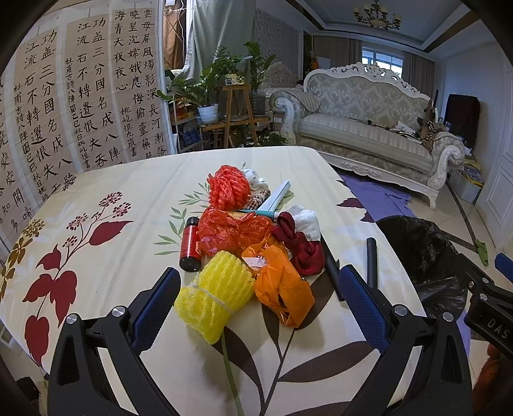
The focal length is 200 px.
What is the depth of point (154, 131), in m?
1.014
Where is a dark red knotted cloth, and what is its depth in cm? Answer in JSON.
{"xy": [307, 259], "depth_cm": 18.2}
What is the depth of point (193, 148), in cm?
157.8
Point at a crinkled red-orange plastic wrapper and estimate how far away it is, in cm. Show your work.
Location: (220, 230)
Endpoints: (198, 231), (264, 237)
Apparent span = √((264 − 198)² + (237 − 231)²) = 66 px
Real span ≈ 6.8 cm
Depth = focal length × real span / apparent span = 200 × 6.8 / 66 = 20.6 cm
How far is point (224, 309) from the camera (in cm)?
13.2
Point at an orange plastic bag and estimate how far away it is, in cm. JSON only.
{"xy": [280, 288], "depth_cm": 14.2}
